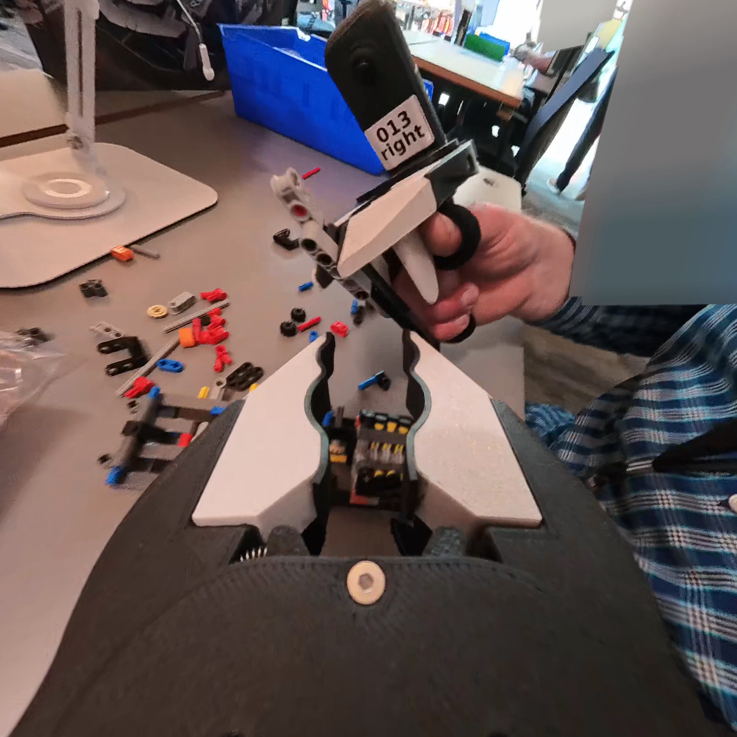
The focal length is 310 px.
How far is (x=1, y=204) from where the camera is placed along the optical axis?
26.2cm

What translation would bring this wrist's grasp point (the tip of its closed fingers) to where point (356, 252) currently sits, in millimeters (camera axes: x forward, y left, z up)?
(-36, 4, 28)

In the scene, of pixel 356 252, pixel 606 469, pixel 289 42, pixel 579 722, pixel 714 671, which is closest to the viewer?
pixel 579 722

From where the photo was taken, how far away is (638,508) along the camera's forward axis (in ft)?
0.65

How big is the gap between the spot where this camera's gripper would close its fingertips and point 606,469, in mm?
216

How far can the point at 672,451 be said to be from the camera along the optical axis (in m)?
0.20

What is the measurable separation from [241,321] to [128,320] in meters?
0.08

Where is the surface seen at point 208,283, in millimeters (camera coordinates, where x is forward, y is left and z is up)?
(275, 142, 76)

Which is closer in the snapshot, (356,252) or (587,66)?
(356,252)

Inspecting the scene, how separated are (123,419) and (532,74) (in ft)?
11.16

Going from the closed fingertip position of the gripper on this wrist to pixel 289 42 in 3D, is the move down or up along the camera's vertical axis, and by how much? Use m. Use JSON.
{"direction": "up", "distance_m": 0.581}

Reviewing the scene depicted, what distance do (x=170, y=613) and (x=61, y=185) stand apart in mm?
409

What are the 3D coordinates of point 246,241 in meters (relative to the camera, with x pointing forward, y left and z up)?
(0.324, 0.128, 0.133)

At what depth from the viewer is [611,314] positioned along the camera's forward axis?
28.7 centimetres

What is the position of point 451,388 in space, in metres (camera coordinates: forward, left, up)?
(0.098, -0.026, -0.006)

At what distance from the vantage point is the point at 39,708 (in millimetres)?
41

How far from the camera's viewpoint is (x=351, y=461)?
18.2cm

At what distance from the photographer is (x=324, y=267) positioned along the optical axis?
120 mm

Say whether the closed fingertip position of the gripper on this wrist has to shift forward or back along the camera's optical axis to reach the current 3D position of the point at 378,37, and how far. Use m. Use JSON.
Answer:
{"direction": "forward", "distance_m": 0.021}

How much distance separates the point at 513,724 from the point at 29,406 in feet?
0.86

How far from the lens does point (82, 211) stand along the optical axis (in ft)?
0.92

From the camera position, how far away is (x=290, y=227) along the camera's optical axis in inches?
14.16

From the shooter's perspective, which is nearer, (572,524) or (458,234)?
(572,524)

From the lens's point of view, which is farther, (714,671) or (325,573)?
(714,671)

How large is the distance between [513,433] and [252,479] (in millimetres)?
66

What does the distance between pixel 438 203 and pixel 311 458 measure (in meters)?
0.13

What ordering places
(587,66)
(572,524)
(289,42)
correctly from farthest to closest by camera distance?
(587,66)
(289,42)
(572,524)
